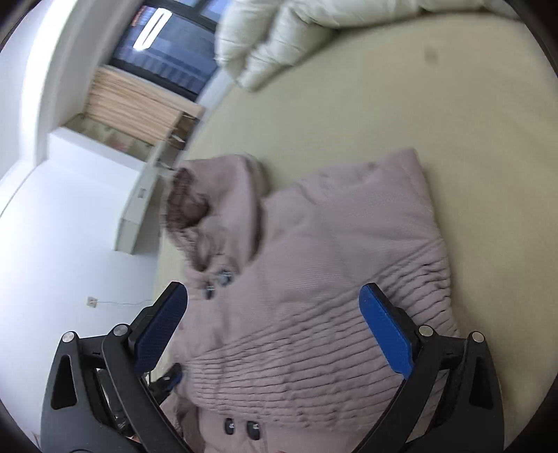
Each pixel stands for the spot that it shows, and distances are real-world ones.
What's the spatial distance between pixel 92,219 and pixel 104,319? about 1.08 meters
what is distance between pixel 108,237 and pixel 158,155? about 1.22 meters
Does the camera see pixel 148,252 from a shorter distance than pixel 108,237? no
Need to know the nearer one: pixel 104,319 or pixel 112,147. pixel 104,319
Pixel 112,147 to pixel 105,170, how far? about 0.41 meters
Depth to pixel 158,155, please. about 2.37 meters
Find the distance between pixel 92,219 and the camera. about 1.70 meters
